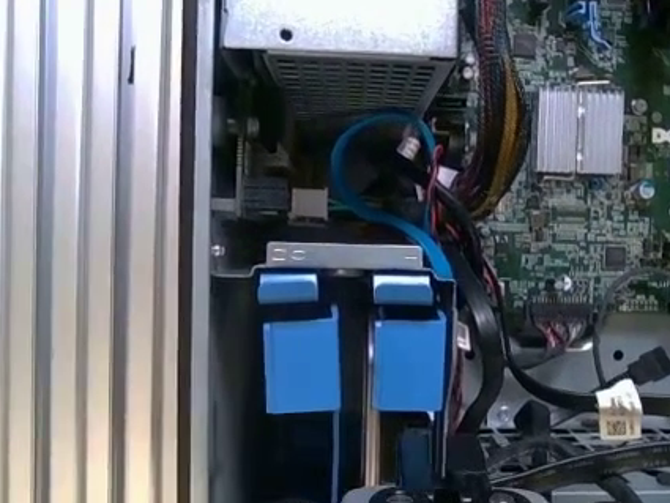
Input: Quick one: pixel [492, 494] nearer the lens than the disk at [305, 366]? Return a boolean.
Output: True
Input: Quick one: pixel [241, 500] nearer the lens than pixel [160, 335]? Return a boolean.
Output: True
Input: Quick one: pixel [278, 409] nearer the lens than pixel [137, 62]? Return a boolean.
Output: True
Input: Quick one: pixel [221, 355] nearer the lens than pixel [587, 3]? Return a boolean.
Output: True
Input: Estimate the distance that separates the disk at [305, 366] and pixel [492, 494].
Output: 0.072 metres.
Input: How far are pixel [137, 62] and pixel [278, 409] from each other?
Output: 0.226 metres.
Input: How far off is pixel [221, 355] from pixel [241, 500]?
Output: 0.085 metres.
